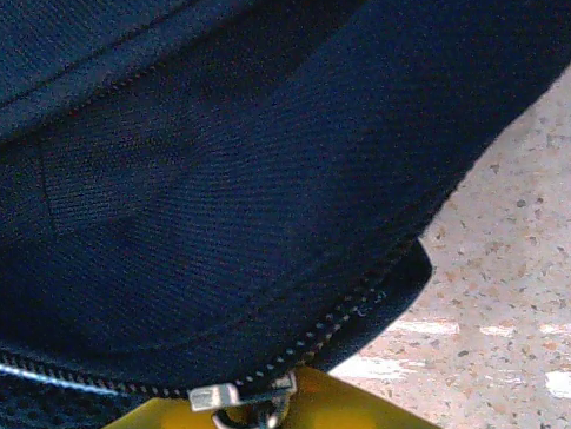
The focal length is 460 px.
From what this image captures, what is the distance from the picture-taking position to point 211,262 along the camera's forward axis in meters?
0.101

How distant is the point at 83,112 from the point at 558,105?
13.9 centimetres

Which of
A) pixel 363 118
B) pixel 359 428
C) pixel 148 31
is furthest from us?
pixel 148 31

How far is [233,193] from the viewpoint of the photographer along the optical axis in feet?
0.342

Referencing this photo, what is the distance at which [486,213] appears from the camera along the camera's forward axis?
0.464 ft

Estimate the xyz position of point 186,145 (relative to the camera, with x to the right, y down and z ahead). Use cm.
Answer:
(-3.0, -2.1, 13.7)

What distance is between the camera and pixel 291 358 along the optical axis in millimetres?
88

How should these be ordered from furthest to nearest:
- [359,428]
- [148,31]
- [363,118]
[148,31] → [363,118] → [359,428]

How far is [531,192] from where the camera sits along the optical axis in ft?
0.446

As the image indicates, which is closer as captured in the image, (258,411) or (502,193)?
(258,411)

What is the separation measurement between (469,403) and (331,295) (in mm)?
100

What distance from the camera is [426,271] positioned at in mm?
143

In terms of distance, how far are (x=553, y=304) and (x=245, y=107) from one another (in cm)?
11.0

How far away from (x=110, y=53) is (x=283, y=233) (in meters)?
0.084

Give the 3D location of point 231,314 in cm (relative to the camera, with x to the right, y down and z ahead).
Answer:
(-1.1, 2.0, 9.2)

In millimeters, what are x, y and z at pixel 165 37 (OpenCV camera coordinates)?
(-35, -52, 133)

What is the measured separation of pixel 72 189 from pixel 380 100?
9.8 cm

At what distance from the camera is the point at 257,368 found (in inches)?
3.40

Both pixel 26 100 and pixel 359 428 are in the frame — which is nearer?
pixel 359 428

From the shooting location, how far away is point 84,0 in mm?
135

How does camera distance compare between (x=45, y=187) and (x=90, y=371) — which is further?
(x=45, y=187)

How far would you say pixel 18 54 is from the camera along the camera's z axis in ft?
0.459

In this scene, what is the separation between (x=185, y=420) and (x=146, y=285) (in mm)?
45
